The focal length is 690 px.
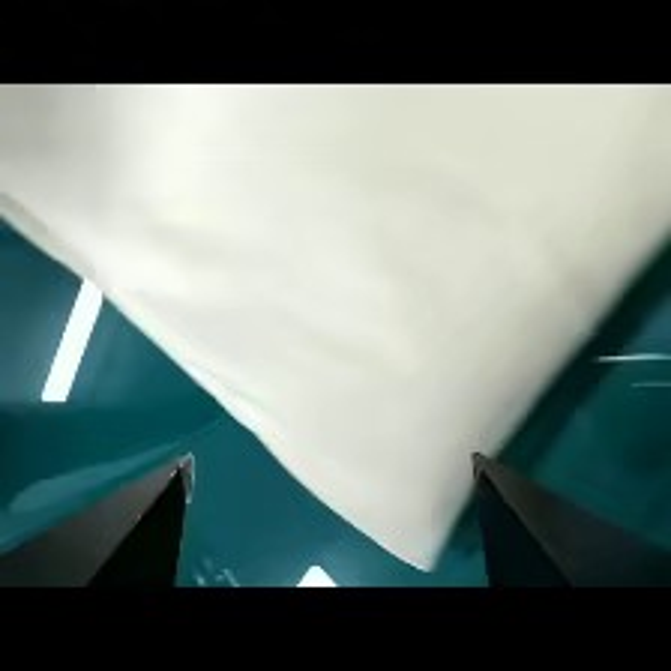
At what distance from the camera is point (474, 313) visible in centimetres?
20.2

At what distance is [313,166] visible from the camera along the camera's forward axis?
0.221 metres

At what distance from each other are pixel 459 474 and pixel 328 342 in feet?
0.197

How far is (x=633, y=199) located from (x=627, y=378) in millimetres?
47

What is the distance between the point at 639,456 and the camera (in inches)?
7.34

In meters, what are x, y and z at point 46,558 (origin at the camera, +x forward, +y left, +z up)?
(0.113, 0.040, -0.031)

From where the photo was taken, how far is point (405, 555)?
9.13 inches

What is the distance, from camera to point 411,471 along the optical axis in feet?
0.731

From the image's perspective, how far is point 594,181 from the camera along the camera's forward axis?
0.180m

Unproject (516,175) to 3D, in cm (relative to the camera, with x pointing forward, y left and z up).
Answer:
(19.0, -6.2, 5.5)

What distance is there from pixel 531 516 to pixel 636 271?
0.086 metres

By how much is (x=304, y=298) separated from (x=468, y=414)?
6.6 centimetres

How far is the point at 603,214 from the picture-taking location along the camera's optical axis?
0.180 m

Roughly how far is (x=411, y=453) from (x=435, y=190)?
0.082m

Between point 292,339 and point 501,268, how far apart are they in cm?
7.4

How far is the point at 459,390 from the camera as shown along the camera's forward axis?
0.688 feet

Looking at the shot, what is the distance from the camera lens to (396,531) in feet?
0.758

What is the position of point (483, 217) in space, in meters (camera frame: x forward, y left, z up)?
(0.196, -0.055, 0.044)
